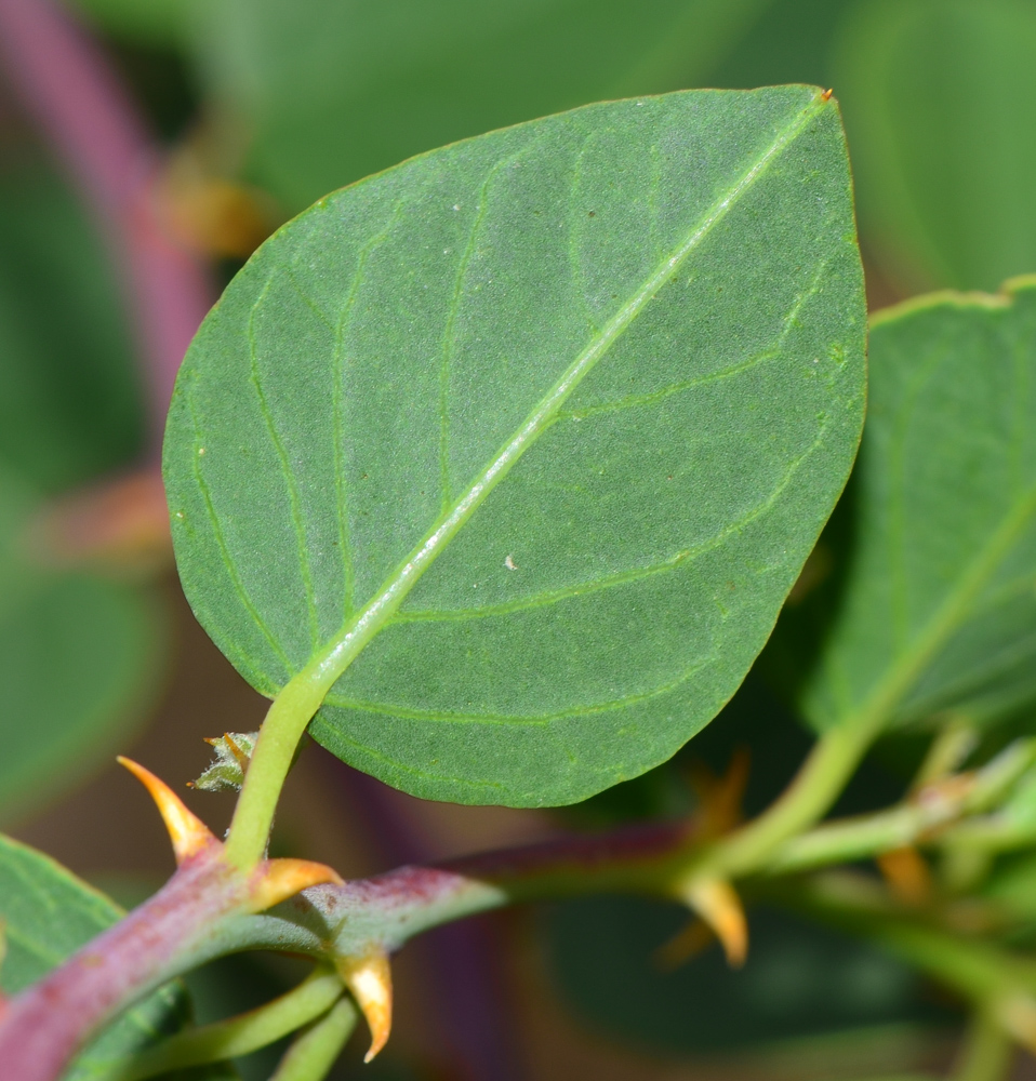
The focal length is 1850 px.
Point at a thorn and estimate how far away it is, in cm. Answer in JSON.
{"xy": [173, 814], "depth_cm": 8.5}
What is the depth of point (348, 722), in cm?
9.0
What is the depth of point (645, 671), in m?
0.091
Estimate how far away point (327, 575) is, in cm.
9.0
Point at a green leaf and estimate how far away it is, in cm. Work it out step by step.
Location: (528, 438)
Edges: (274, 692), (836, 114)
Size in the image = √((836 - 274)² + (692 - 114)²) = 806 px
Real size ≈ 3.9 cm
Depth = focal length · real size / size in the image = 1850 · 3.9 / 806 = 9.0 cm
